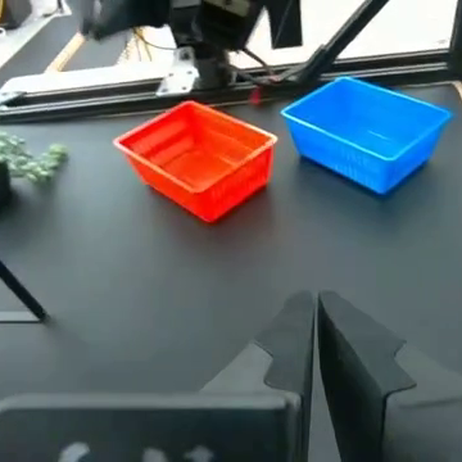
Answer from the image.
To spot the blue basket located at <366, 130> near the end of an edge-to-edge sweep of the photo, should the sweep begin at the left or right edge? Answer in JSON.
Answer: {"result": "left"}
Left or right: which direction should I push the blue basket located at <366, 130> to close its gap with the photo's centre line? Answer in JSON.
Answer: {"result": "left"}
